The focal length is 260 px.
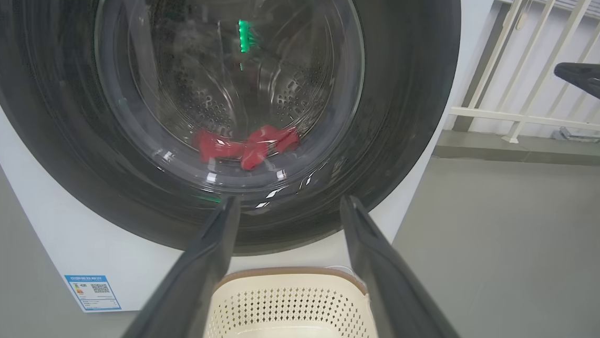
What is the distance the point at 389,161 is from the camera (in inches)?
13.05

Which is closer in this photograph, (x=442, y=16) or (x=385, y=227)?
(x=442, y=16)

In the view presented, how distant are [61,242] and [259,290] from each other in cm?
32.3

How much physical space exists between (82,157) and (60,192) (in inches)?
3.46

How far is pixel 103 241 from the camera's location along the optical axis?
0.37m

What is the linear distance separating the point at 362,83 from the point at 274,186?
0.19m

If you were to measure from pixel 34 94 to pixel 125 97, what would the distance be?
0.273ft

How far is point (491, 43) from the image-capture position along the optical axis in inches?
50.19

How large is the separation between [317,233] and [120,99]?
0.31 metres

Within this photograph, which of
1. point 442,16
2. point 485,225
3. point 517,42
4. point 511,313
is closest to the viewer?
point 442,16

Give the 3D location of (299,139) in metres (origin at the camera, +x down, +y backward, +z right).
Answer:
(-0.045, -0.401, -0.001)

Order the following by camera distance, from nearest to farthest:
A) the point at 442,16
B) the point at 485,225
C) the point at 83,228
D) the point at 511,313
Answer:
1. the point at 442,16
2. the point at 83,228
3. the point at 511,313
4. the point at 485,225

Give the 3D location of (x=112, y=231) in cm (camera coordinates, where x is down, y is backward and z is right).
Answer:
(9.2, -36.1, -27.4)

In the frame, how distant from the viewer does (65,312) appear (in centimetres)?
45.8

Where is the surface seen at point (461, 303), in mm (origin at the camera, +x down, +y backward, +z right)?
(314, -609, 376)

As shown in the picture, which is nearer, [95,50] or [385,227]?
[95,50]

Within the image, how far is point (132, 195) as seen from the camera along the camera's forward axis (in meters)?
0.31

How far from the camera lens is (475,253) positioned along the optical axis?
0.76 meters

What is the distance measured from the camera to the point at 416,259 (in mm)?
705

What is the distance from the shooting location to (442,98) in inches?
11.36

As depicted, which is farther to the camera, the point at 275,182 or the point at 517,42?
the point at 517,42

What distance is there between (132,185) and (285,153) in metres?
0.22

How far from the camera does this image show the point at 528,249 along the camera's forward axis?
79.9cm
